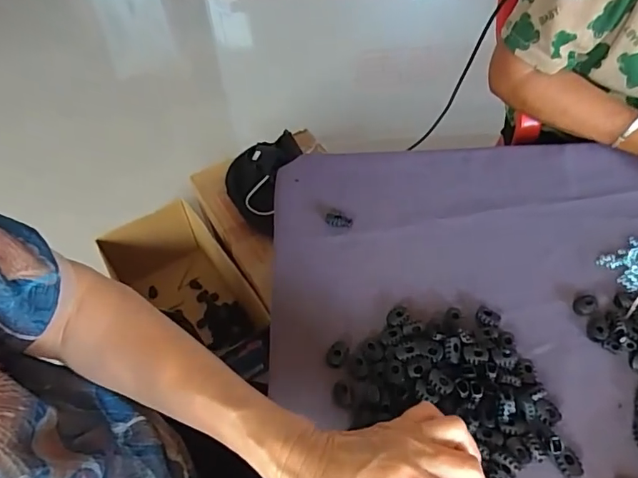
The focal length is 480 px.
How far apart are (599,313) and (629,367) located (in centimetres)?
5.3

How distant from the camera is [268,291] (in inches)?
34.33

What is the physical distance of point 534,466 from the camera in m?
0.36

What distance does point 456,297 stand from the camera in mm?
462

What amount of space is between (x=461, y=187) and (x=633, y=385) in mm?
258

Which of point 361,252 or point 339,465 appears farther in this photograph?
point 361,252

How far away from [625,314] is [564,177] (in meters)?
0.18

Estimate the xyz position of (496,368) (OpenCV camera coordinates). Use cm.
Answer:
(14.9, 10.9, 40.1)

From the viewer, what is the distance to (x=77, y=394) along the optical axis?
1.276 feet

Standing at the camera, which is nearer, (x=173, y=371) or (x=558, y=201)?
(x=173, y=371)

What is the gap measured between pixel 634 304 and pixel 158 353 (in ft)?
1.38

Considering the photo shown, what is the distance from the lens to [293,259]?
1.651 ft

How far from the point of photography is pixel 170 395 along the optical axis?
13.92 inches

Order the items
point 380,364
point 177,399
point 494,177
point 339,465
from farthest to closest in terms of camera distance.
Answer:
point 494,177 → point 380,364 → point 177,399 → point 339,465

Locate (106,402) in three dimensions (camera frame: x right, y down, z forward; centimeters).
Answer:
(-17.0, 13.1, 39.9)

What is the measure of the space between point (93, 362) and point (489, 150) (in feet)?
1.60

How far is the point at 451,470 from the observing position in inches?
11.70

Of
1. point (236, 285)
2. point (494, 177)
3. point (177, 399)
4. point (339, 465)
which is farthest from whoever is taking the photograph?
point (236, 285)

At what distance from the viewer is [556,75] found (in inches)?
22.51

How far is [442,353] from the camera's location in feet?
1.34

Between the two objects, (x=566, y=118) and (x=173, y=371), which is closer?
(x=173, y=371)

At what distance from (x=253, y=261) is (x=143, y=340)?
54.1cm

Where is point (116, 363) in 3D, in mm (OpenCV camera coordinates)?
(-148, 91, 362)
